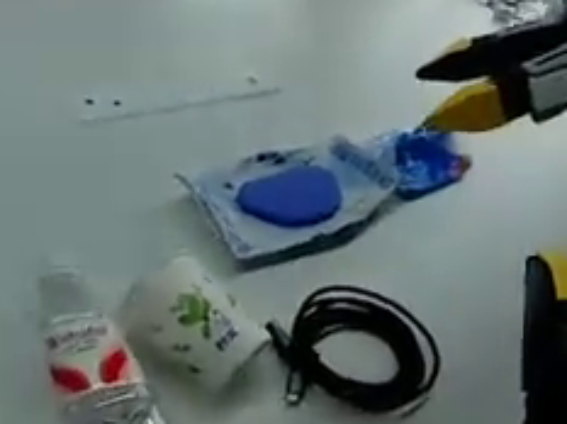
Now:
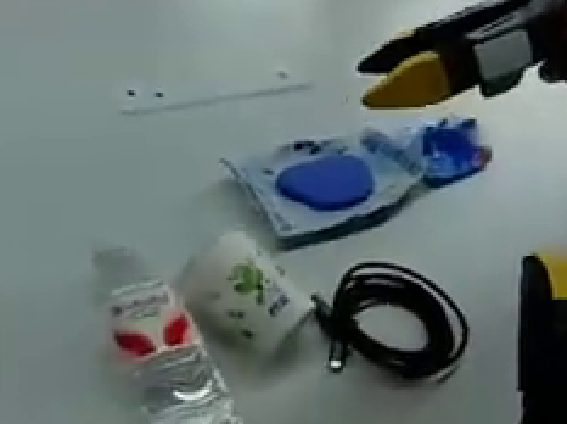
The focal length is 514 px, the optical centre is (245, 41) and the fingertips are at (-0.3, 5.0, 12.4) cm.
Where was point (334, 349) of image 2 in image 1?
[292, 381]
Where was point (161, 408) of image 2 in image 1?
out of view
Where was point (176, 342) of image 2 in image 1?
[113, 379]
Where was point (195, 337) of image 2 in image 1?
[134, 374]
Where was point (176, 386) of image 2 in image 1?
out of view
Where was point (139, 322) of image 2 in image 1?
[75, 357]
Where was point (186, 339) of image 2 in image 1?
[123, 376]
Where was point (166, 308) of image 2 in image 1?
[104, 341]
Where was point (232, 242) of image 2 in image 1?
[179, 268]
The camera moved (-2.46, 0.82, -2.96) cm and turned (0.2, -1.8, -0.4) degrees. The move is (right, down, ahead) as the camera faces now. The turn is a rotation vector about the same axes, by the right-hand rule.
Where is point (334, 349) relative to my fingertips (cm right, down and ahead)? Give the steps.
Same point in image 1: (292, 381)
Lens distortion: too large to triangulate
Depth by eye: about 31.8 cm
Right of the camera: about 6.4 cm
Down from the camera: about 22.2 cm
From the fingertips = (right, down, depth) - fingertips = (6.4, 22.2, 31.8) - (-0.3, 5.0, 12.4) = (6.7, 17.2, 19.4) cm
Would the fingertips close on that exact spot? no
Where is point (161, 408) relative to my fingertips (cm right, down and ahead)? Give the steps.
Same point in image 1: out of view, so can't triangulate
Depth by eye: about 23.4 cm
Right of the camera: about -4.7 cm
Down from the camera: about 20.8 cm
From the fingertips = (right, down, depth) - fingertips = (-4.7, 20.8, 23.4) - (-0.3, 5.0, 12.4) = (-4.4, 15.8, 11.0) cm
Would the fingertips close on that exact spot? no
